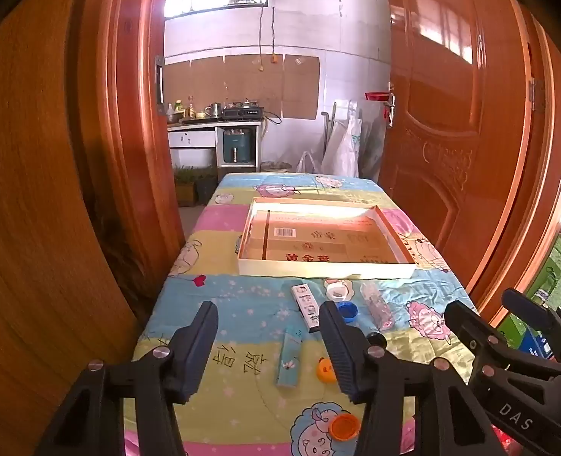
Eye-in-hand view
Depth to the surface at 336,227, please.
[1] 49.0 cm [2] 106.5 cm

[1]

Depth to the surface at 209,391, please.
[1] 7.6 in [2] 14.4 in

[1]

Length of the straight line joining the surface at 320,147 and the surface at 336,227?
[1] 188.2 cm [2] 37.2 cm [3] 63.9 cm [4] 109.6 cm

[1]

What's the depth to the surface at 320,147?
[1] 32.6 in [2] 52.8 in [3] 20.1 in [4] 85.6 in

[4]

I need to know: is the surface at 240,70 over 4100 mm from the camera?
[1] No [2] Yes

[1]

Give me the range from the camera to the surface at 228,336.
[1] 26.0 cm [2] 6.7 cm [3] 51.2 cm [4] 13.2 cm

[1]

